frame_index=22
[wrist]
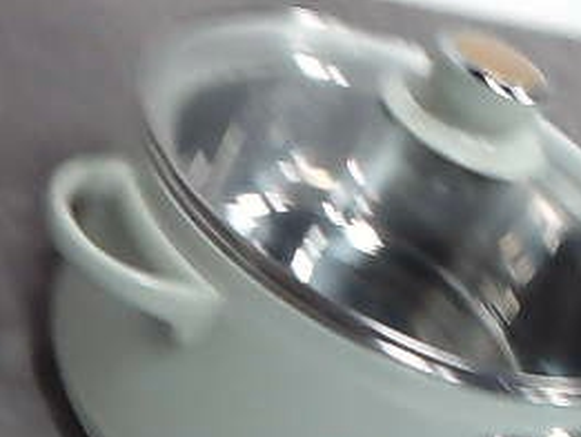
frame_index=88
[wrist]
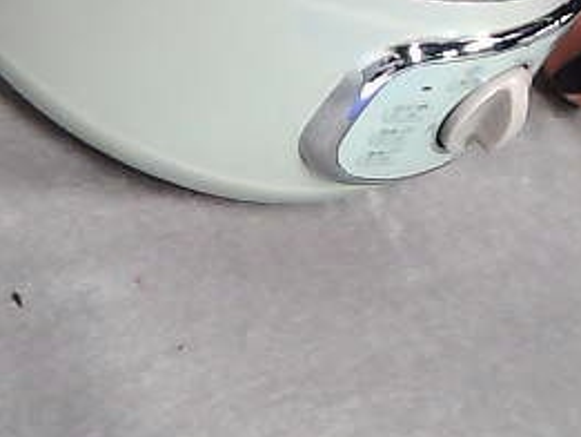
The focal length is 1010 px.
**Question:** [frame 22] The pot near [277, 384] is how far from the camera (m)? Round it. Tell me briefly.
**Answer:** Close to 0.32 metres.

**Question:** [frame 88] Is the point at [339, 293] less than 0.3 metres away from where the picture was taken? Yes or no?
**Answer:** no

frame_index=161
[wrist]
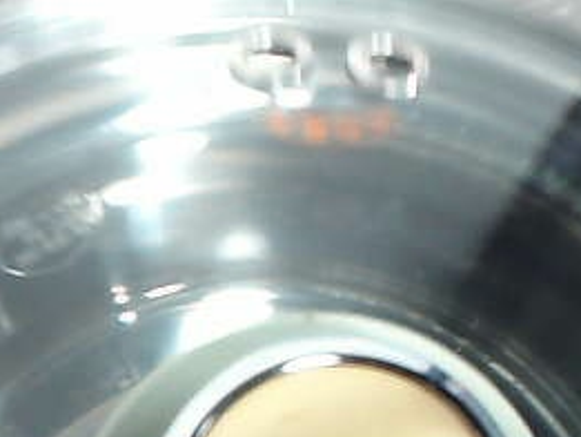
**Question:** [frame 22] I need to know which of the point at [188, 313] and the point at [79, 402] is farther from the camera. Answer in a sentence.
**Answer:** The point at [79, 402] is farther.

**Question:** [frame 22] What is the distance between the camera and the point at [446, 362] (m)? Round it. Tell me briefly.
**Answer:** Roughly 0.30 metres from the viewpoint.

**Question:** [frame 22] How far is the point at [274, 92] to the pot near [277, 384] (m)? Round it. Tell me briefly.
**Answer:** ~0.16 metres

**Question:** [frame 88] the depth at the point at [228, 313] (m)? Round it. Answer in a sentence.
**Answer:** Its depth is about 0.37 metres.

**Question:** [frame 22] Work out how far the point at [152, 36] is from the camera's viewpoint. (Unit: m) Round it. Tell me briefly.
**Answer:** Looks like 0.71 metres.

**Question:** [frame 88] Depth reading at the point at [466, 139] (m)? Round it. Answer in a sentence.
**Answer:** It's 0.35 metres away.

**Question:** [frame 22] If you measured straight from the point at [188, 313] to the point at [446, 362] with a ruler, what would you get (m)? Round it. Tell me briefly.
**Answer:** roughly 0.08 metres

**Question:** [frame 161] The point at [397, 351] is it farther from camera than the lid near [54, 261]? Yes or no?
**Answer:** no

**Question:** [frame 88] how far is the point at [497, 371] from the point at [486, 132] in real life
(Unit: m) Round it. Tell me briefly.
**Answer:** Straight line: 0.11 metres.

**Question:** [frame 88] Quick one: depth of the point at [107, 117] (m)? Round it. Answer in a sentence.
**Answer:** It's about 0.34 metres away.

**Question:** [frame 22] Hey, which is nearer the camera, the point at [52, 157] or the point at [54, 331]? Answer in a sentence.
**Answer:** The point at [54, 331] is nearer the lens.

